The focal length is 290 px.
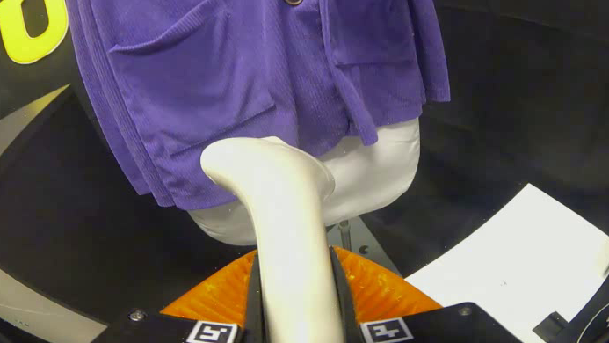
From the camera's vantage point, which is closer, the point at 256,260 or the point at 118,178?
the point at 256,260

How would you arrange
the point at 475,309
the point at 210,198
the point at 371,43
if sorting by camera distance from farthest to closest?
1. the point at 210,198
2. the point at 371,43
3. the point at 475,309

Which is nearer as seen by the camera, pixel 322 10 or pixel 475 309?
pixel 475 309

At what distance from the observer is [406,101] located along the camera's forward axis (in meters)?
0.337

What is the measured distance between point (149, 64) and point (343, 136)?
0.744 ft

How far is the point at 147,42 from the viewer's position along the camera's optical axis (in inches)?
8.72

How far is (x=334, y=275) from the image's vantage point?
119mm

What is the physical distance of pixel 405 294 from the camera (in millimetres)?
99

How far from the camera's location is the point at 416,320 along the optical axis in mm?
73

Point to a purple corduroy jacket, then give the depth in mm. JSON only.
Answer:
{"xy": [244, 11], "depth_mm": 236}

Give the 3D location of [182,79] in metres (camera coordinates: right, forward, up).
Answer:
(-0.125, 0.261, 0.104)

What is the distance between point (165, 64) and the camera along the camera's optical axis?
24.5cm

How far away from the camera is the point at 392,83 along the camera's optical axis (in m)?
0.316

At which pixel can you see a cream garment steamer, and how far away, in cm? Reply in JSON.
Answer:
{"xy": [286, 242], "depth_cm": 12.6}

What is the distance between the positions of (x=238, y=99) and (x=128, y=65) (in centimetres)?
12.6

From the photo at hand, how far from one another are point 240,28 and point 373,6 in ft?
0.473

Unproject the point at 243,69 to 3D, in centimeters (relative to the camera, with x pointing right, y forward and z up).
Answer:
(-6.3, 27.3, 11.8)

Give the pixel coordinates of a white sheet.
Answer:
(518,262)

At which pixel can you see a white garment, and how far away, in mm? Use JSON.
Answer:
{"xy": [376, 176], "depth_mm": 384}

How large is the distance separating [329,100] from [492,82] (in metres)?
0.551

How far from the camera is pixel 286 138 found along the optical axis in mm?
304
